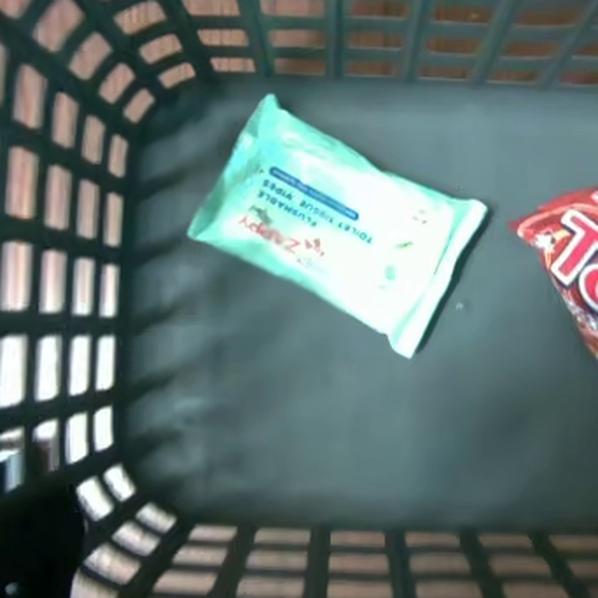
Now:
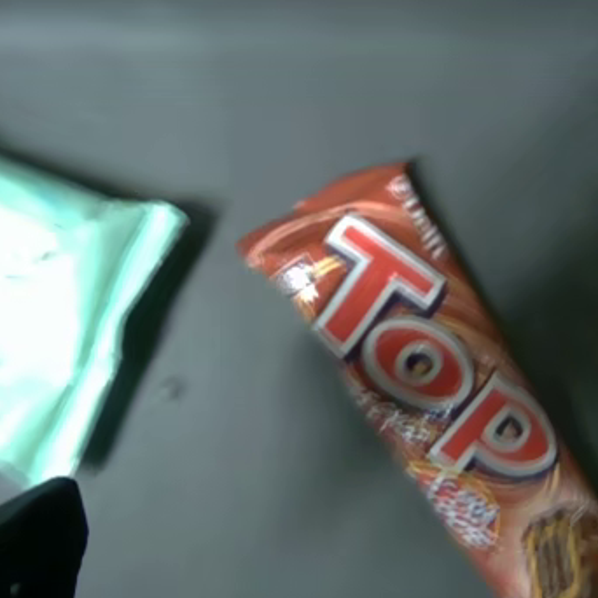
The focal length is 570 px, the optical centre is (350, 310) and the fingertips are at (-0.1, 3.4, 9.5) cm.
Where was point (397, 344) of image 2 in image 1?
[597, 278]
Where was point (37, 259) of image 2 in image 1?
[419, 224]
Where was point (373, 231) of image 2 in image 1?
[585, 218]
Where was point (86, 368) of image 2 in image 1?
[432, 285]
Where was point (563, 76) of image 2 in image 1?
out of view
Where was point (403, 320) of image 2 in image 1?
out of view
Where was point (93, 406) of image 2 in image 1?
[433, 307]
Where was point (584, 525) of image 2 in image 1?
out of view
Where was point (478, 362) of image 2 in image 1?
out of view
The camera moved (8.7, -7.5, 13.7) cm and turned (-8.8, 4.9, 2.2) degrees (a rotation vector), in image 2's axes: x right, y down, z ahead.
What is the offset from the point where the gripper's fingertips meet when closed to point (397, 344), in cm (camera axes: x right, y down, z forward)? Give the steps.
In image 1: (597, 278)
Lens distortion: small
Corrected for the turn = (597, 278) rotated by (8.8, -4.9, -2.2) degrees = (543, 183)
Disparity in y = 183 - 344 = -161 px
Pixels from centre = 183 - 310 = -127 px
Depth = (focal length · move down - pixels from centre · move ahead) / disparity = (570 · (-7.5) - (-127) · 13.7) / (-161) = (-4275 - (-1739.9)) / (-161) = -2535.1 / (-161) = 15.7 cm
Right of the camera = (x - centre x) · depth / focal length = (397 - 350) · 15.7 / 570 = 1.3 cm
Down from the camera = (y - centre y) · depth / focal length = (344 - 310) · 15.7 / 570 = 0.9 cm
From the fingertips = (right, down, depth) - fingertips = (1.3, 0.9, 15.7) - (-0.1, 3.4, 9.5) = (1.4, -2.5, 6.2) cm
Would the fingertips close on that exact spot? no
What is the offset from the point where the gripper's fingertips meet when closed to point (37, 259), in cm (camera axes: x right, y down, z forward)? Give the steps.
In image 1: (419, 224)
Lens distortion: small
Corrected for the turn = (419, 224) rotated by (8.8, -4.9, -2.2) degrees = (366, 131)
Disparity in x = 366 - 37 = 329 px
Pixels from centre = 366 - 350 = 16 px
Depth = (focal length · move right - pixels from centre · move ahead) / disparity = (570 · 8.7 - 16 · 13.7) / 329 = (4959 - 219.2) / 329 = 4739.8 / 329 = 14.4 cm
Right of the camera = (x - centre x) · depth / focal length = (37 - 350) · 14.4 / 570 = -7.9 cm
Down from the camera = (y - centre y) · depth / focal length = (259 - 310) · 14.4 / 570 = -1.3 cm
From the fingertips = (right, down, depth) - fingertips = (-7.9, -1.3, 14.4) - (-0.1, 3.4, 9.5) = (-7.8, -4.7, 4.9) cm
Would the fingertips close on that exact spot? no
